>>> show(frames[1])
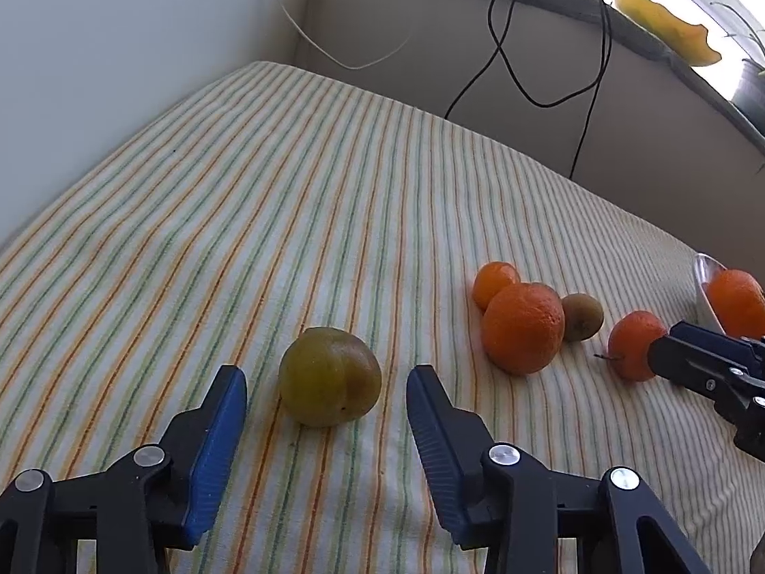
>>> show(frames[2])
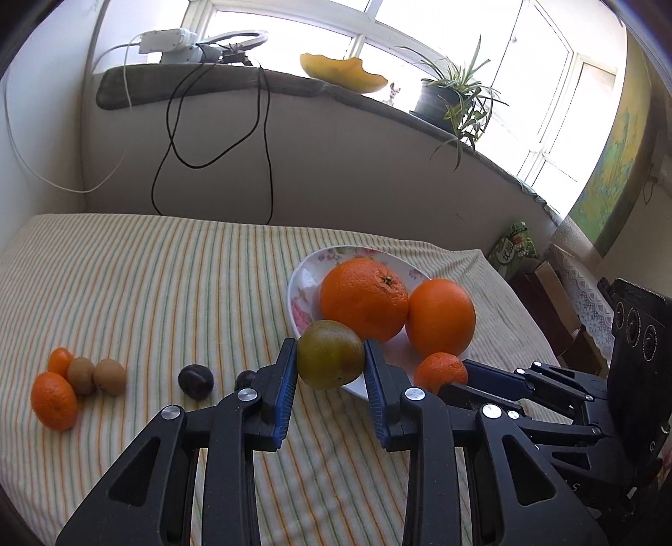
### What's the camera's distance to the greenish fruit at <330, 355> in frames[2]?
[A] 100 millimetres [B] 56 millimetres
[A] 100 millimetres

